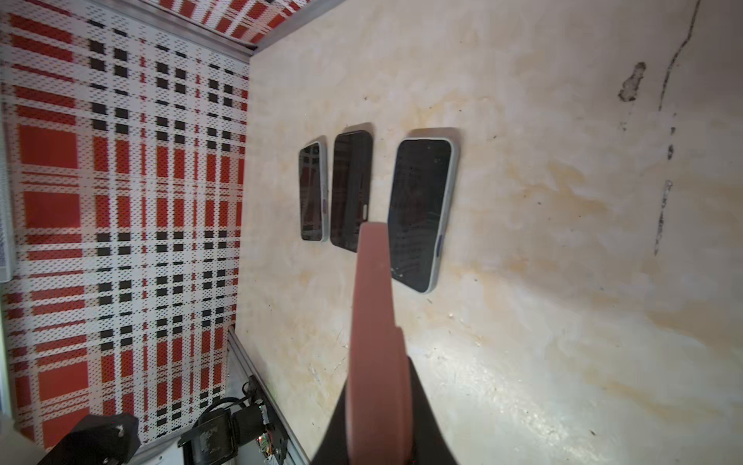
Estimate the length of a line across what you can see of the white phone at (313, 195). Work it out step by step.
True span ≈ 15.0 cm
Endpoints: (311, 142), (315, 240)
Span in the image = √((315 - 311)² + (240 - 142)²) = 98 px
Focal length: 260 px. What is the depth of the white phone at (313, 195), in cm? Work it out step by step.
Distance from the camera = focal length × true span / span in the image = 260 × 15.0 / 98 = 39.8 cm
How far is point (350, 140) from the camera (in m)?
0.350
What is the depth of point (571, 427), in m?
0.189
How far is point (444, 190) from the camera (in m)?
0.248
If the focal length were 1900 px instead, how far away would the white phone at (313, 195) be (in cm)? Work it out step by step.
Distance from the camera = focal length × true span / span in the image = 1900 × 15.0 / 98 = 290.8 cm
